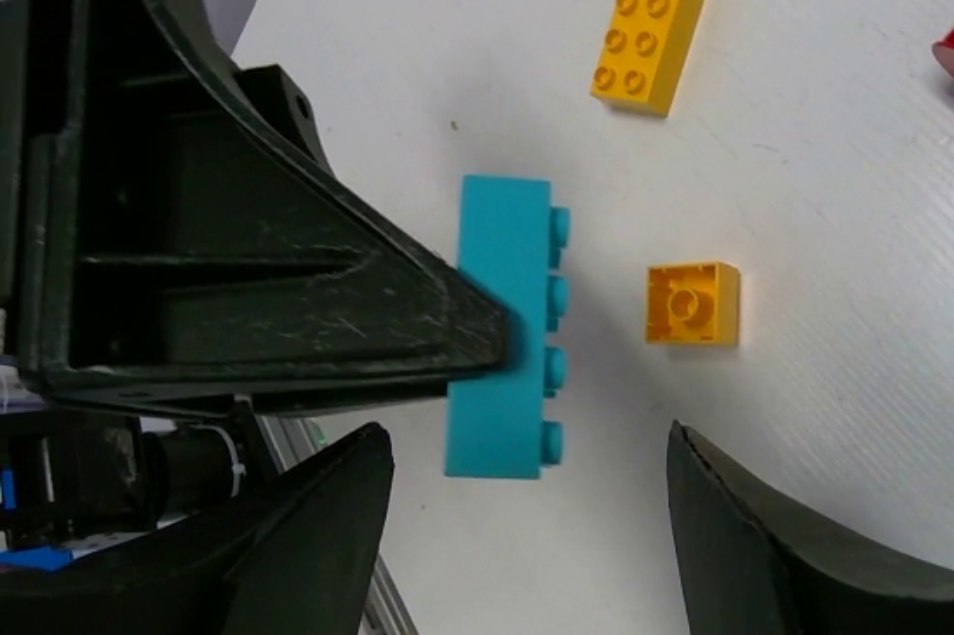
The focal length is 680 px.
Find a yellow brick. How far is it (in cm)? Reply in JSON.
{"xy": [648, 30], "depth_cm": 28.2}
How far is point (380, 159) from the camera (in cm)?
42.1
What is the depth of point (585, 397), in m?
0.32
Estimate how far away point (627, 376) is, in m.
0.31
